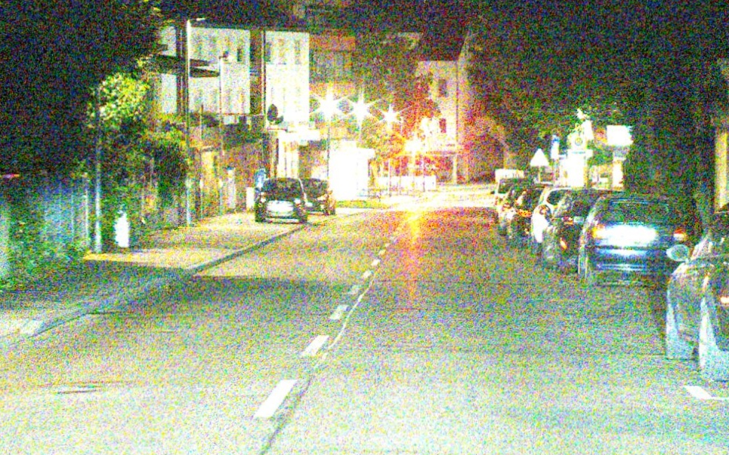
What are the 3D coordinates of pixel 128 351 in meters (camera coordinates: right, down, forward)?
(-2.20, 1.14, 24.21)

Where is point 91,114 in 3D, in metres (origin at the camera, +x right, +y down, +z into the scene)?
(-4.64, -1.92, 44.24)

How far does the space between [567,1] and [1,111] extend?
2285 cm

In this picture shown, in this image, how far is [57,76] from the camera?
123 ft

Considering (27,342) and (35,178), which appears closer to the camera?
(27,342)

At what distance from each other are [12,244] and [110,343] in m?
8.38

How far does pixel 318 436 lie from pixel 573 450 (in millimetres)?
1668

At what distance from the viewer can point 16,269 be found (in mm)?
33898

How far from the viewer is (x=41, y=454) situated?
14.7 metres

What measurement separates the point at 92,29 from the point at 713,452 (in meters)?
24.1

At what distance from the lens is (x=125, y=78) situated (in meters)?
42.5

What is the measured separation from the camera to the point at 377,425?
16343mm

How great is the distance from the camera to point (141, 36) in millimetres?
39043

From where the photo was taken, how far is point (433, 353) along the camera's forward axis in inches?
926

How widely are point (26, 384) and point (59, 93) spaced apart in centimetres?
1698

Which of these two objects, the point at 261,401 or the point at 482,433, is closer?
the point at 482,433

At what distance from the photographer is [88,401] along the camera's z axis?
1836 centimetres

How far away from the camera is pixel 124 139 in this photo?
165ft

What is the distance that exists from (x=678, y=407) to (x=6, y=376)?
589cm

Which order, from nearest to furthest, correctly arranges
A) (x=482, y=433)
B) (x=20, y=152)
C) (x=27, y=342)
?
(x=482, y=433) < (x=27, y=342) < (x=20, y=152)

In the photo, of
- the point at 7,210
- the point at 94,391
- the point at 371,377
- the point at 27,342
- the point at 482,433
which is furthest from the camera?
the point at 7,210

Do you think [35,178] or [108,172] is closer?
[35,178]

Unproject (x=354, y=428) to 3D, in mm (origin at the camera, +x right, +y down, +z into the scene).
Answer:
(-59, 1247, 16179)
